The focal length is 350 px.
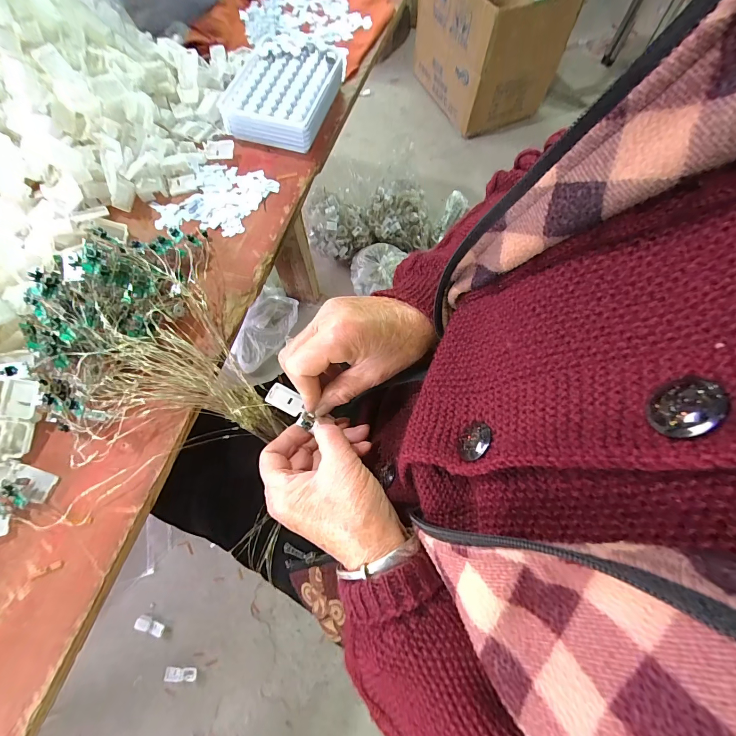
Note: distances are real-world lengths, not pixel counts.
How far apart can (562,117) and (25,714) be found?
167.2 centimetres

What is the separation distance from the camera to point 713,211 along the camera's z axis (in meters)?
0.128

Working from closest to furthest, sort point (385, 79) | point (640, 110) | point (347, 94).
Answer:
point (640, 110) < point (347, 94) < point (385, 79)

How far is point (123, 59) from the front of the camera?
348 mm

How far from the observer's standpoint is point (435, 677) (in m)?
0.169

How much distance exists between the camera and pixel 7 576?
0.227 m

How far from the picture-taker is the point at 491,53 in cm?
91.7

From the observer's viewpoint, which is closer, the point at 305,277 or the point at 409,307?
the point at 409,307

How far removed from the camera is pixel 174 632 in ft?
2.193

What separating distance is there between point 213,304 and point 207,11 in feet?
1.392

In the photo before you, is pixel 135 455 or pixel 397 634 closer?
pixel 397 634

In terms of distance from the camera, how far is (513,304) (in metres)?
0.182

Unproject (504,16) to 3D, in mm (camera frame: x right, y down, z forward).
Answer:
(332, -856, 845)

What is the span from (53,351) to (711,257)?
13.25 inches

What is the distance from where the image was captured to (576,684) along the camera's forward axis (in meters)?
0.114

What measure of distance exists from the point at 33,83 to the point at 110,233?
0.477ft

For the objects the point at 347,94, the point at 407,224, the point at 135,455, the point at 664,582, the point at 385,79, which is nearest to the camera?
the point at 664,582

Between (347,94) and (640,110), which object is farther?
(347,94)

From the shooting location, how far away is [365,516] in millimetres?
205

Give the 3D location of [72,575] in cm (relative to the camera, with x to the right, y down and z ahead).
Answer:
(-19.3, 13.5, 22.7)

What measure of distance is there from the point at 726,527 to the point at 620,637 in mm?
46

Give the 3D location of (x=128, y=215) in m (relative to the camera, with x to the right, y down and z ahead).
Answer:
(-0.232, -0.148, 0.336)

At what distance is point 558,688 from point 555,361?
120 mm
